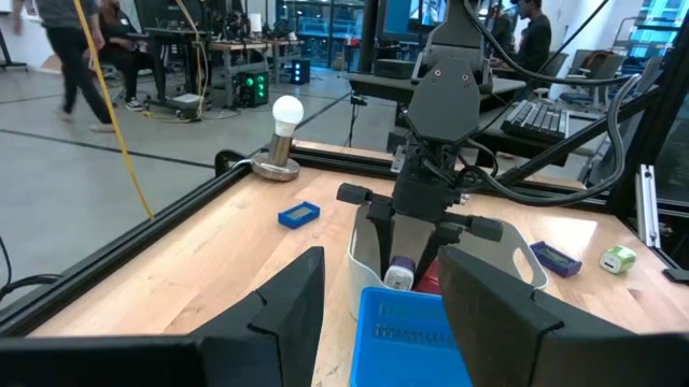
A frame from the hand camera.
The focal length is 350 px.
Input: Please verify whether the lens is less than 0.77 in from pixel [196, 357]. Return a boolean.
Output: false
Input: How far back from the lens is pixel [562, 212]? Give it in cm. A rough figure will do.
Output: About 66 cm from the camera.
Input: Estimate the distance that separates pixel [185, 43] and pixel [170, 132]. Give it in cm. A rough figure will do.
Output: I'd say 106 cm.
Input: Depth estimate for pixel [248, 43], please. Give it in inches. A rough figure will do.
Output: About 173 in from the camera.
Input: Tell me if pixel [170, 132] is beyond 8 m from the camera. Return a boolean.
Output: false
